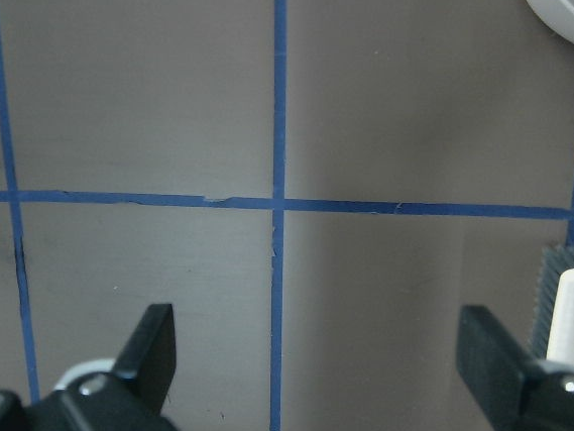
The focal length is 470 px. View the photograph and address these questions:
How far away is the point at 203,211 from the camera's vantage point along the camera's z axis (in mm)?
391

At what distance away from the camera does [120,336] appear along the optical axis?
0.421m

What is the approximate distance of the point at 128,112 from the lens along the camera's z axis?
0.377m

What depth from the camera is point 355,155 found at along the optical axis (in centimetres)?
37.1

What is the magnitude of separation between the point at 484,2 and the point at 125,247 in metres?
0.348

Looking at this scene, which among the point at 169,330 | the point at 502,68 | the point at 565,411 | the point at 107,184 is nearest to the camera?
the point at 565,411

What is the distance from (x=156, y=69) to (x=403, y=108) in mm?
197

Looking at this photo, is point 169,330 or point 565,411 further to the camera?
point 169,330

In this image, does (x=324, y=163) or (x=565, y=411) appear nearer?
(x=565, y=411)

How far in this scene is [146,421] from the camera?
85mm

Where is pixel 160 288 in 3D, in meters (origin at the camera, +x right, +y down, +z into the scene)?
(-0.111, 0.064, 0.409)

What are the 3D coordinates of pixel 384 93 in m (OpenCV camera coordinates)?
(0.075, -0.094, 0.360)

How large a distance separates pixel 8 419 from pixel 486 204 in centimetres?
36.0

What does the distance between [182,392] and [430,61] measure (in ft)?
1.153

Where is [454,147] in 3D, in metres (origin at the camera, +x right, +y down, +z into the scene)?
(0.132, -0.054, 0.370)

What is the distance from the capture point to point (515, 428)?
94 millimetres

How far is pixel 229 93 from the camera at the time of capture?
1.207 ft

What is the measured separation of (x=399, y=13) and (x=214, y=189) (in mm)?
198

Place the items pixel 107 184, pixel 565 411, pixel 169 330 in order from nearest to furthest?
pixel 565 411
pixel 169 330
pixel 107 184

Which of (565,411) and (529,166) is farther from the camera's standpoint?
(529,166)

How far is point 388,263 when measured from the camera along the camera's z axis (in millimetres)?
390

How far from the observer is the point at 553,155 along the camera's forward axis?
366mm

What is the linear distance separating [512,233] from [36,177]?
40.1 cm
